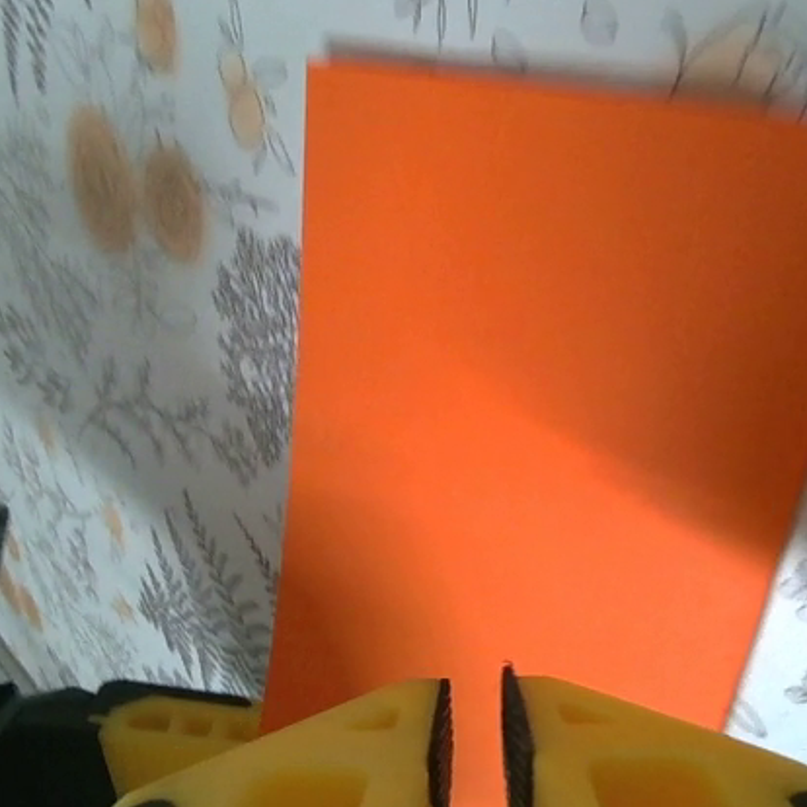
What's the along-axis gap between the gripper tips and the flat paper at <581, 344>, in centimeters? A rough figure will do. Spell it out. Four centimetres
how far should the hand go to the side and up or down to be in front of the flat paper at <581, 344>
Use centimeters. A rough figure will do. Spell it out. Two centimetres to the right, then three centimetres up
